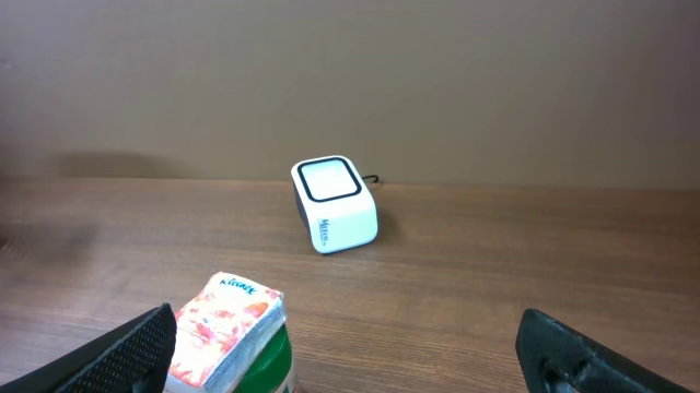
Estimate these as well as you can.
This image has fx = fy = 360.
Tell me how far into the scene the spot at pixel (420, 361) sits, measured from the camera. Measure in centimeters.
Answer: 30.1 centimeters or so.
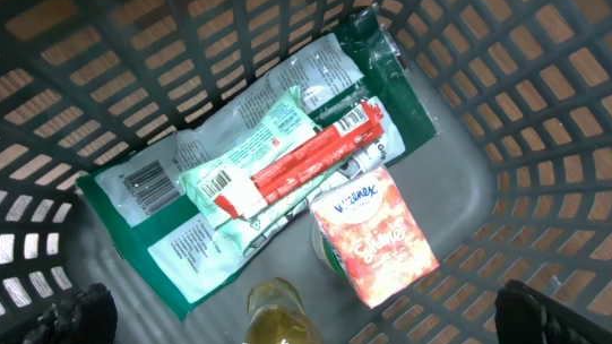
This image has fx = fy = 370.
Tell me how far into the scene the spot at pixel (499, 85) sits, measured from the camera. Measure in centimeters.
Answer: 28.5 centimeters or so.
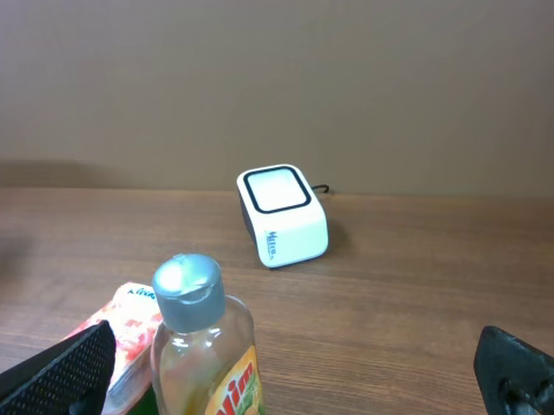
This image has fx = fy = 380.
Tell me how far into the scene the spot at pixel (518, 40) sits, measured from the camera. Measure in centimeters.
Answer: 47.0 centimeters or so.
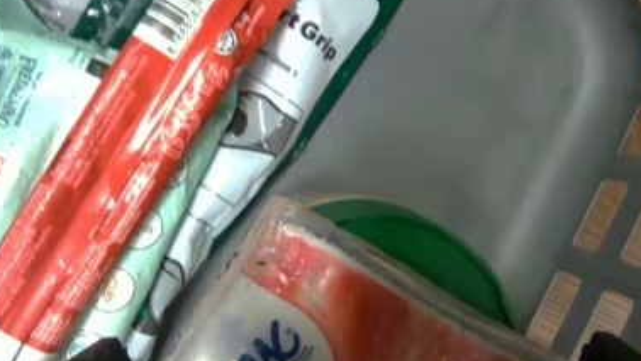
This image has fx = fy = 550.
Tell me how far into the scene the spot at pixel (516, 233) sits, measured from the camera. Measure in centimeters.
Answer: 19.8 centimeters or so.
